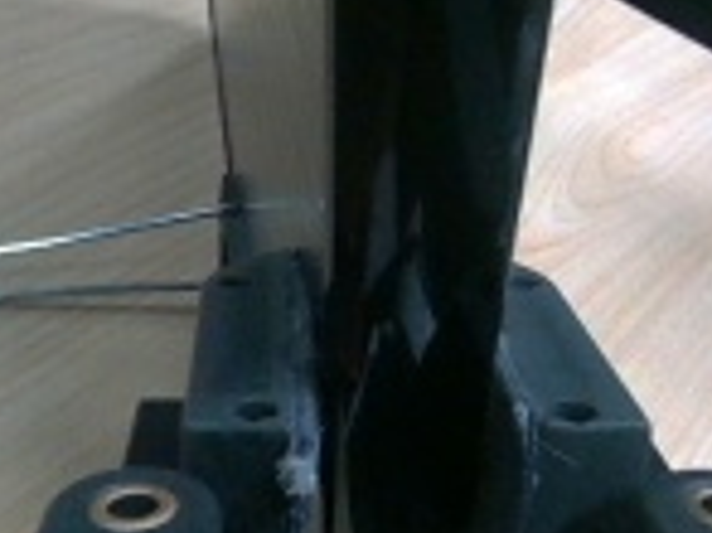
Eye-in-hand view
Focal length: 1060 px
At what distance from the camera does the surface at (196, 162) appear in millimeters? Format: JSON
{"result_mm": 318}
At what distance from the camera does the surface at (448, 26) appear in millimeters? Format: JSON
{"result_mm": 68}
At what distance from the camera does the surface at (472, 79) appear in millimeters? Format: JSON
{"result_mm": 70}
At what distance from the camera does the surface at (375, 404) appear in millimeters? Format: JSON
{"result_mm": 83}
